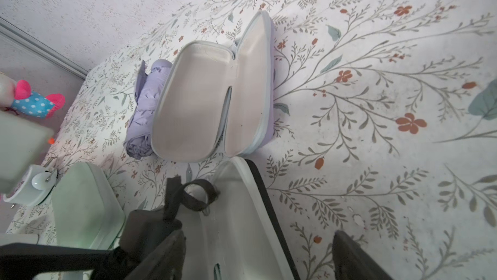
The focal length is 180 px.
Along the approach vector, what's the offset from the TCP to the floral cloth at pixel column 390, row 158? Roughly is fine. 7 cm.
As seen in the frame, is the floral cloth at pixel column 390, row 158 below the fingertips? No.
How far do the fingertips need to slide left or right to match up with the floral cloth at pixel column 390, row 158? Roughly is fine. Right 11 cm.
